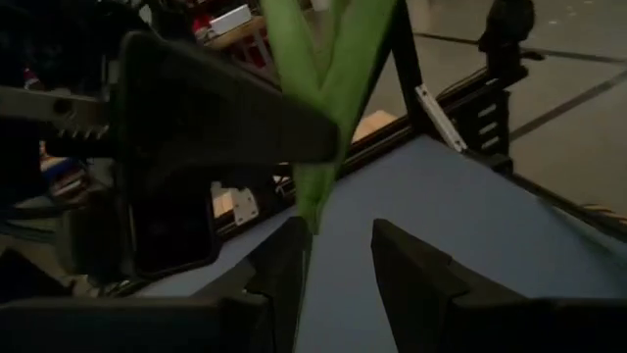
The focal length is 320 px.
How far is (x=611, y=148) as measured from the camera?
4.884 ft

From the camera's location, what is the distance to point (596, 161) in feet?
4.813

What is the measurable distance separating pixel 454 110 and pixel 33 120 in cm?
71.7

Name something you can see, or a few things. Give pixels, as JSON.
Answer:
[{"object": "stem", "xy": [320, 105]}]

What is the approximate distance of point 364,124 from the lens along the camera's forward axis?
80.3 centimetres

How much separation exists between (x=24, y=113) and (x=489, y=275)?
457mm

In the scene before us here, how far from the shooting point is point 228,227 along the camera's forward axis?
67.0 cm

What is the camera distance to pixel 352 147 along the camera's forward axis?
720mm

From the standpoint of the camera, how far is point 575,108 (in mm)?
1793

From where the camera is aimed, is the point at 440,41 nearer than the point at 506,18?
No

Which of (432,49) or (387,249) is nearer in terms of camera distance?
(387,249)

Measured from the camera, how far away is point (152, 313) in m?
0.035

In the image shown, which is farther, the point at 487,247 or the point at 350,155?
the point at 350,155

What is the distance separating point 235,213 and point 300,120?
0.619 m

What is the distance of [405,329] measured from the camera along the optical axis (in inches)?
3.25

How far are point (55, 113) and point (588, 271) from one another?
1.613ft

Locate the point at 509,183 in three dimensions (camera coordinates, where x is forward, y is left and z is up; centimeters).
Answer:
(49.8, -30.7, -0.7)

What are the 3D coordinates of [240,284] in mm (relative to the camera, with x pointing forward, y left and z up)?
(62, 15, -21)
